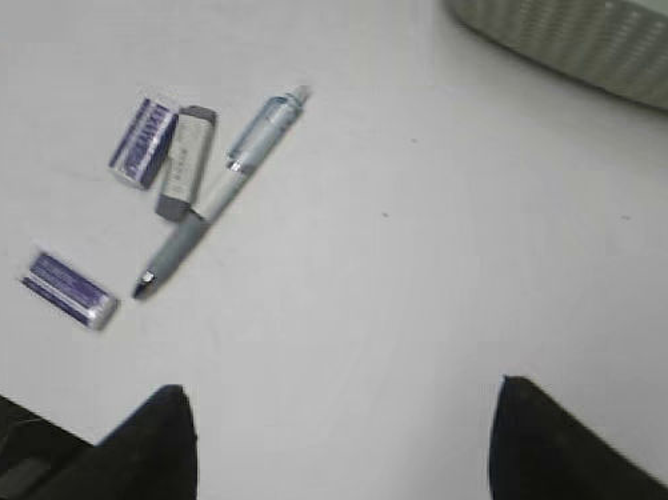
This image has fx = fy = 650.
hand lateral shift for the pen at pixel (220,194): 6 centimeters left
